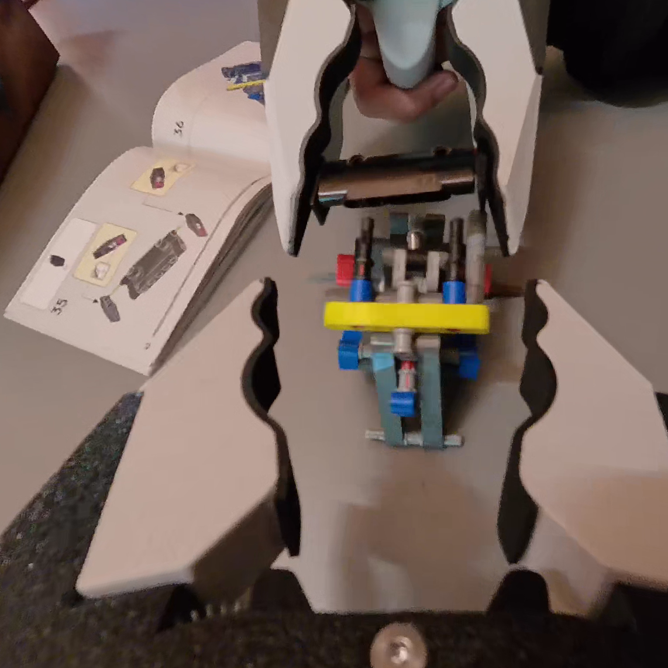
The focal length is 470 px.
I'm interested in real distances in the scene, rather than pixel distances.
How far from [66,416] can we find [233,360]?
175mm

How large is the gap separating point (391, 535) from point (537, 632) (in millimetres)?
136

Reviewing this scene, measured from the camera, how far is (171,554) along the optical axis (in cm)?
6.8

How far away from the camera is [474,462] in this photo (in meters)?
0.182

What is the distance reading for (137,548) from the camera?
0.069m

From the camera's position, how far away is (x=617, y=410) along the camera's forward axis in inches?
3.14

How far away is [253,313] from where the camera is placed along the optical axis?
119 millimetres

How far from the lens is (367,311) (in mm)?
155

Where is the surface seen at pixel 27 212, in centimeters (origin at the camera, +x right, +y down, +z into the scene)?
(-18.7, -7.6, 32.8)

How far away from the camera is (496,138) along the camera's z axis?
0.159m

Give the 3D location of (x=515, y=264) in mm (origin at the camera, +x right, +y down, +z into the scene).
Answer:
(91, -35, 223)

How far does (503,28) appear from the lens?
0.161 m

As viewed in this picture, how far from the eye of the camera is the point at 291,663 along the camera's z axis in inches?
1.99

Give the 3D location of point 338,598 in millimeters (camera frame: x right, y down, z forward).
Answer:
(3, 95, 172)
